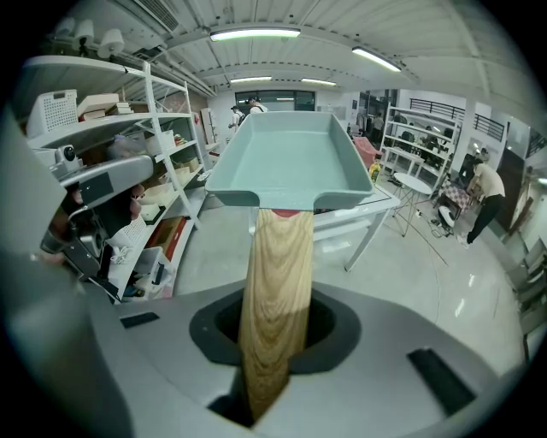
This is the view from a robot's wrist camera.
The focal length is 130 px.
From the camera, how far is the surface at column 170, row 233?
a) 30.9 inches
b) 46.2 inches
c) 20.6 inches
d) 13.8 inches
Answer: b
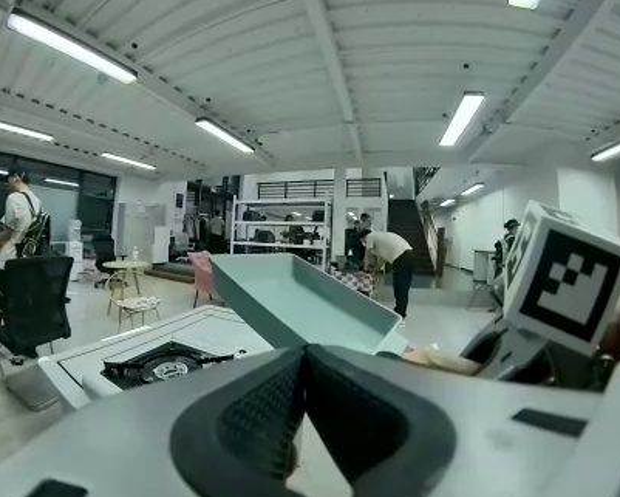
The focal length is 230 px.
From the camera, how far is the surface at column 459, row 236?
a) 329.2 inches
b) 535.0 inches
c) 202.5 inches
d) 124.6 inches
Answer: c
